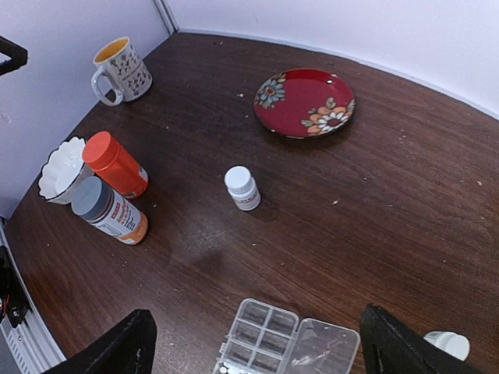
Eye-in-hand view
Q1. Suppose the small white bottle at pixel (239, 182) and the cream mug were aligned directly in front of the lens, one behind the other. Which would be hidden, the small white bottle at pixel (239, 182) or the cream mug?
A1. The cream mug

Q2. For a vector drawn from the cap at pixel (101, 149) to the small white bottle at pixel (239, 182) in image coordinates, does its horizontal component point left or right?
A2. Right

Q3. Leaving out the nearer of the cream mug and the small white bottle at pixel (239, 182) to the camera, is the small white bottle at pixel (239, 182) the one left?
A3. No

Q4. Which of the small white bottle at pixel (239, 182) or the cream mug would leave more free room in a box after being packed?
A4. The small white bottle

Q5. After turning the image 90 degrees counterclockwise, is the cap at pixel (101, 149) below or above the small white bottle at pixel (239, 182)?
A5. Below

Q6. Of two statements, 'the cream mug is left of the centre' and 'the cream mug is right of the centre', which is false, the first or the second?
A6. The second

